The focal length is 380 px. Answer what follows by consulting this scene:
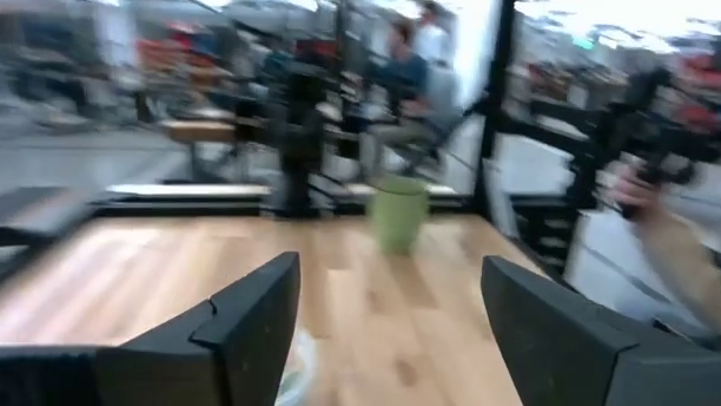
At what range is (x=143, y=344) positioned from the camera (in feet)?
0.192

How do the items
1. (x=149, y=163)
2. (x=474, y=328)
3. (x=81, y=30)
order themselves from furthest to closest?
(x=81, y=30)
(x=149, y=163)
(x=474, y=328)

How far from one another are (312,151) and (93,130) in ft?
14.965

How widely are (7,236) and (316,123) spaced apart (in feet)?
1.504

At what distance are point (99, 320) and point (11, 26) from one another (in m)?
4.924

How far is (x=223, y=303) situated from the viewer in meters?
0.073

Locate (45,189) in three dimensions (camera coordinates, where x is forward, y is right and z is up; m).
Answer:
(2.732, -2.271, 0.097)

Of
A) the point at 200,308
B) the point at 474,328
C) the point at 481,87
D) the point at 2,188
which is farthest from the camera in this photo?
the point at 2,188

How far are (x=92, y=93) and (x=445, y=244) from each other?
4615 mm

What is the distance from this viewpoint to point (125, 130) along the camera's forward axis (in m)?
4.074

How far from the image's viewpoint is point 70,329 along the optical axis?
0.407m

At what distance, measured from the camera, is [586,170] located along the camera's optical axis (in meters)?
0.741

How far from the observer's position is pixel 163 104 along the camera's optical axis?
396.2 centimetres

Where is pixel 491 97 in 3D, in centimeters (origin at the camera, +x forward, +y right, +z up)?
(69.4, 23.9, 19.2)

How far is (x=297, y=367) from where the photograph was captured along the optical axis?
30.9cm

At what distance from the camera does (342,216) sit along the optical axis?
0.739 meters

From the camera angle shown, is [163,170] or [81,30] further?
[81,30]

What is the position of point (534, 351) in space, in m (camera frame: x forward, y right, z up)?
(0.080, 0.037, -0.032)

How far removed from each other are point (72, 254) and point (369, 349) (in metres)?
0.471

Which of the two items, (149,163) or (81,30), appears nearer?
(149,163)

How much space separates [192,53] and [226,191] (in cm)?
360.7

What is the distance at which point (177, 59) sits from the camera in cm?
381.1

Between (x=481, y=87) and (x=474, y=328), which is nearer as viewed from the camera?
(x=474, y=328)
